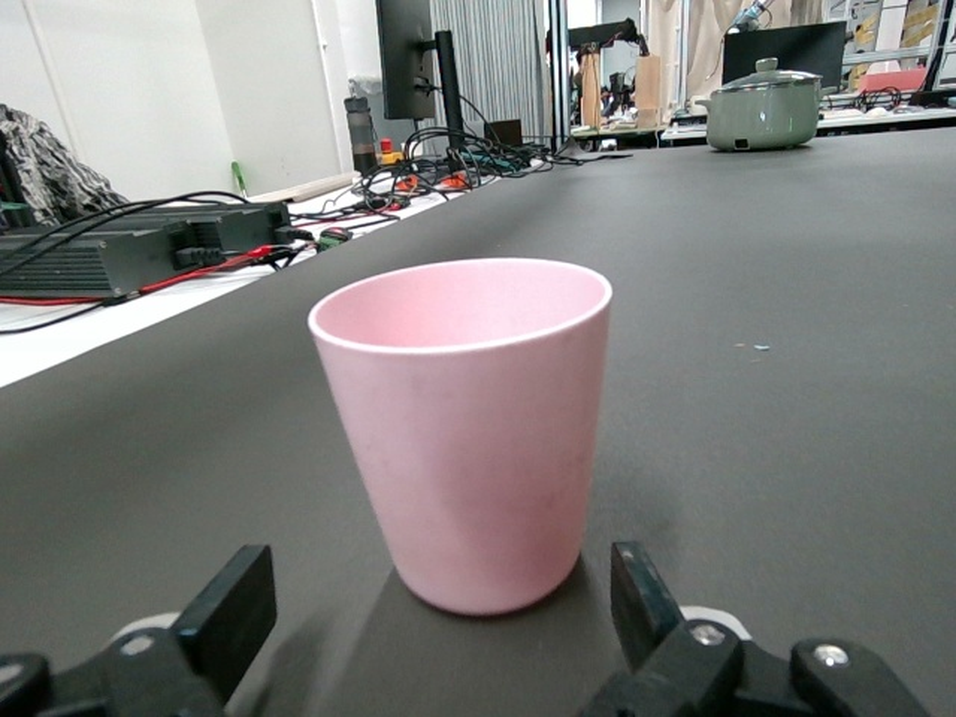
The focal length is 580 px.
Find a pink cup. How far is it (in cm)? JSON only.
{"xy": [463, 365], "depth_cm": 11.4}
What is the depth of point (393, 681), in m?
0.140
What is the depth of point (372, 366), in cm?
11.9
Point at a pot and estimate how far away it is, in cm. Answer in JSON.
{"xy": [765, 111], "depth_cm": 128.6}
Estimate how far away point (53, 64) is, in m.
2.038
